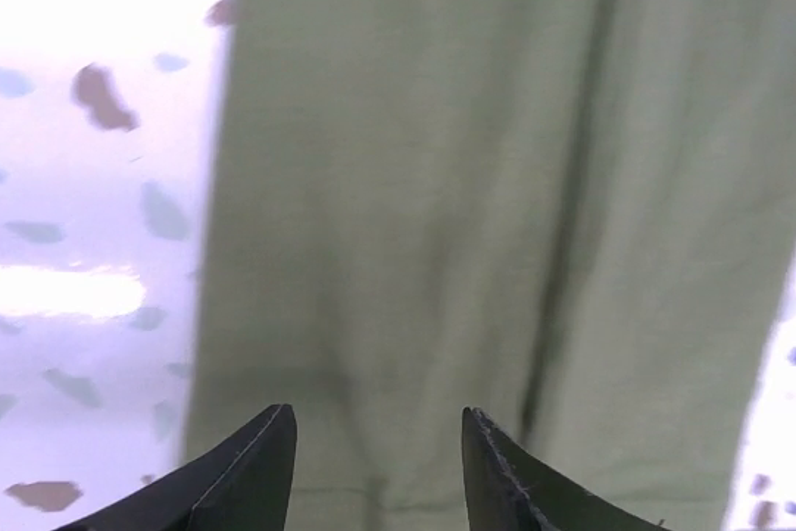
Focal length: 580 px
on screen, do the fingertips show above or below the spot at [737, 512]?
above

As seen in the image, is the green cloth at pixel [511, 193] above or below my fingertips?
above

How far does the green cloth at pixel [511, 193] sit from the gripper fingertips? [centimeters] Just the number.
10.3

